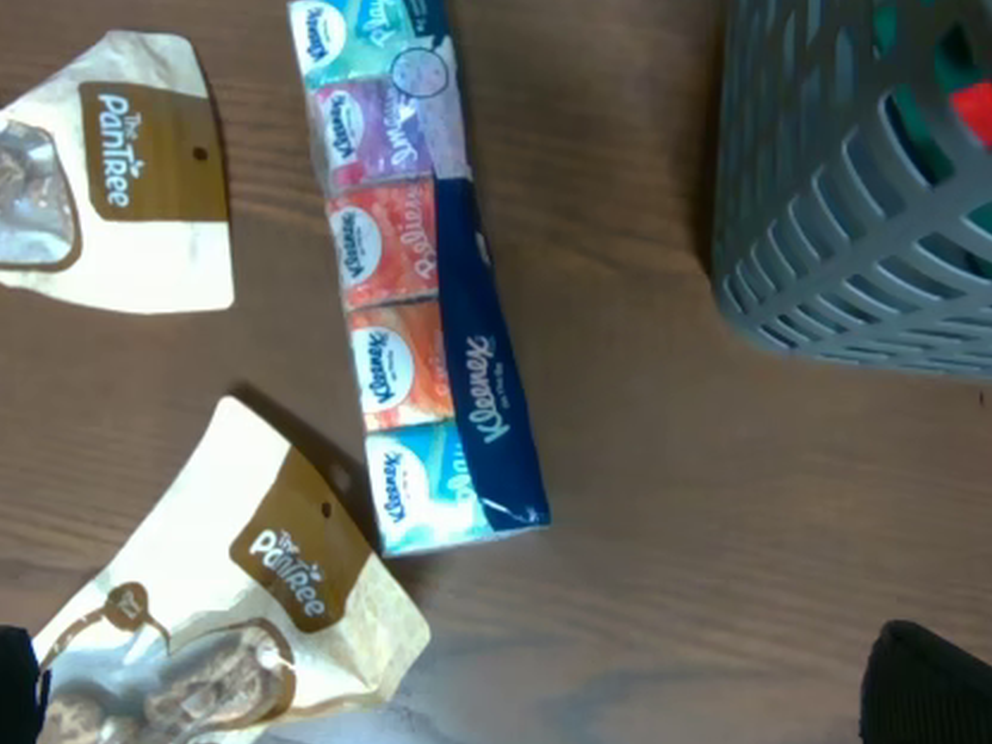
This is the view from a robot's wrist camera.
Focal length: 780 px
Would denying that the long Kleenex tissue pack is to the left of the beige snack pouch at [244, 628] be a mistake?
No.
Project the centers of the beige snack pouch and the long Kleenex tissue pack onto the image's horizontal axis. Which end of the resulting interval, right or left, comes from the long Kleenex tissue pack?
Right.
Sweeping upward from the bottom border of the picture, would the long Kleenex tissue pack be reached after the beige snack pouch?
Yes.
Which of the long Kleenex tissue pack or the beige snack pouch sits with a smaller gap to the image's lower border?
The beige snack pouch.
